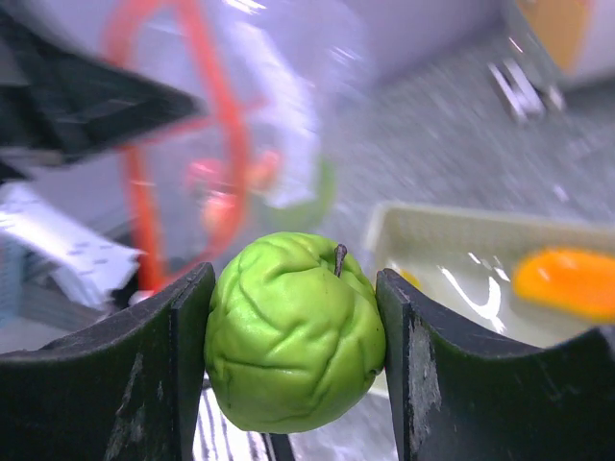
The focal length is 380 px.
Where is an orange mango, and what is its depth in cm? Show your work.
Position in the image: (571, 280)
Edge pixels: (561, 311), (574, 249)
Apparent size = √((574 - 561)² + (311 - 249)²) = 63 px
Actual size ≈ 6.6 cm
Distance = focal length · actual size / apparent size = 380 · 6.6 / 63 = 39.8 cm
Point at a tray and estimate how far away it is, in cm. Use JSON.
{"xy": [462, 254], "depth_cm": 47.1}
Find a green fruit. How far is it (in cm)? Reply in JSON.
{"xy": [295, 345], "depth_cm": 10.3}
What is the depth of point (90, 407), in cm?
6.1
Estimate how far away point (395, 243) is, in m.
0.496
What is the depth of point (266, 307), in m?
0.108
